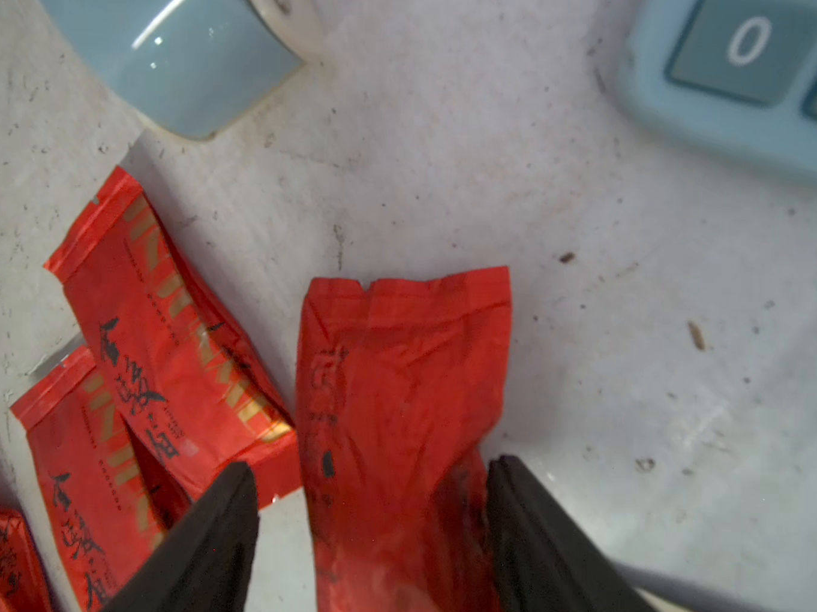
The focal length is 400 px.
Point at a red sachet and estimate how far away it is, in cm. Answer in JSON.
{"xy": [402, 357], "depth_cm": 9.1}
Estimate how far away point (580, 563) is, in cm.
6.4
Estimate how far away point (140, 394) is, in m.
0.133
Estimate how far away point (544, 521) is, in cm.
7.4
